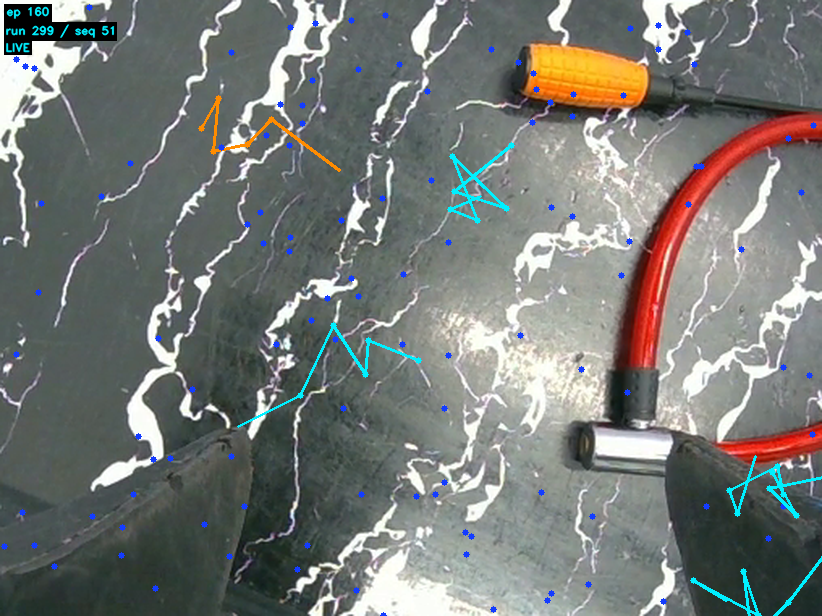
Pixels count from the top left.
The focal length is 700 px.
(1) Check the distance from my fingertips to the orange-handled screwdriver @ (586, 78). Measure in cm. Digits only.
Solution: 25.3
